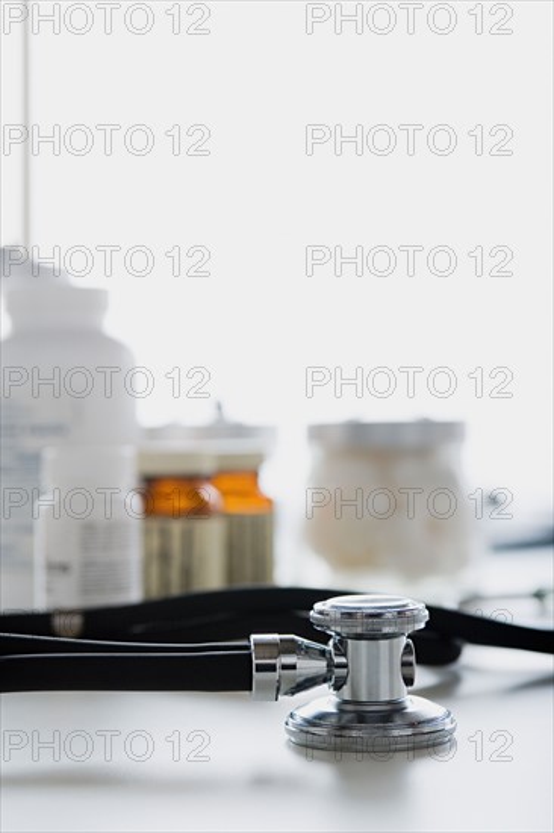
> From the image, estimate how long the jar lid at (386, 433) really is. [meters]
0.073
> Which is farther out, the white bottle cap at (90, 467) or the glass jar at (389, 497)?
glass jar
> What is the true length of the white bottle cap at (90, 467), not its size in pixels (meters)?
0.037
> Does the metal chest piece at (371, 680) stretch wider than 0.08 metres? Write 1 for yes and 0 for no.
0
> How much jaw opening does the glass jar at (389, 497) require (meters)?
0.083
> When you look at this picture and think about how far things are from the camera, which would you say is nearer, the metal chest piece at (371, 680) or the jar lid at (386, 433)?
metal chest piece
> The white bottle cap at (90, 467) from the jar lid at (386, 433), distance (meters)?
0.185
